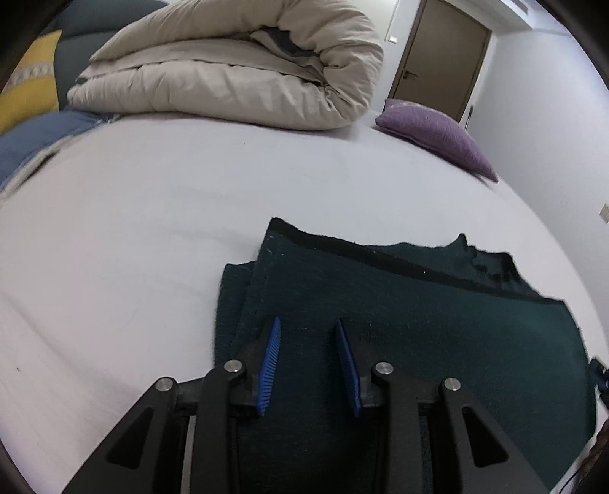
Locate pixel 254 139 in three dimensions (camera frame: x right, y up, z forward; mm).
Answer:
(-75, 184, 311)

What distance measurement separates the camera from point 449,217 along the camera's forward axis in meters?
0.279

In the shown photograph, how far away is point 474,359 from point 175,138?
1.422 feet

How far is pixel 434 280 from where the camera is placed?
0.525 ft

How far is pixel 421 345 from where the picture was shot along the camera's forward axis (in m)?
0.118

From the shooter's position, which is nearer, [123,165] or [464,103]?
[123,165]

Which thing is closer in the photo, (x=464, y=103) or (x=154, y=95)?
(x=154, y=95)

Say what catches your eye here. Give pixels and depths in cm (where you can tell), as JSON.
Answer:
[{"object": "dark green garment", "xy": [400, 315], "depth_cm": 13.1}, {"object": "purple cushion", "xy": [434, 133], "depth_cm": 51.9}, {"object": "white bed sheet", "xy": [152, 227], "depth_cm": 15.3}, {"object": "rolled beige duvet", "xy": [236, 68], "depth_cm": 31.1}, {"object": "yellow pillow", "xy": [27, 79]}, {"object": "door", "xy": [437, 57]}]

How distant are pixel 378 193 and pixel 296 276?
185 millimetres

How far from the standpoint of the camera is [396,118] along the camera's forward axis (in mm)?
542

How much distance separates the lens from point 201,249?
0.150 metres

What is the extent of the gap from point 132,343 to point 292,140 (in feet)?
1.116

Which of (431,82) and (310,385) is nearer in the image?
(310,385)

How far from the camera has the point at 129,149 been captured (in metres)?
0.241

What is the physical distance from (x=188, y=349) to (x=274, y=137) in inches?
12.95

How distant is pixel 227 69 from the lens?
1.010 feet

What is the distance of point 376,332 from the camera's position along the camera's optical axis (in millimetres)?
121

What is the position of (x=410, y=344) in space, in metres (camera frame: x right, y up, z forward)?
(0.060, -0.047, 0.118)
